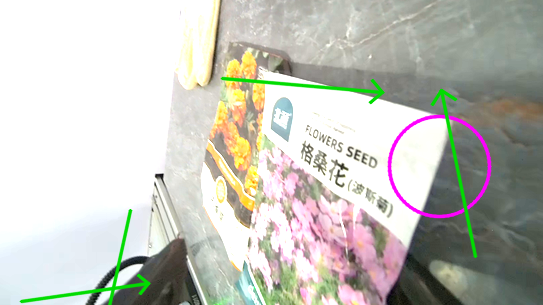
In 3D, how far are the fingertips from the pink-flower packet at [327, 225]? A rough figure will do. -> 3 centimeters
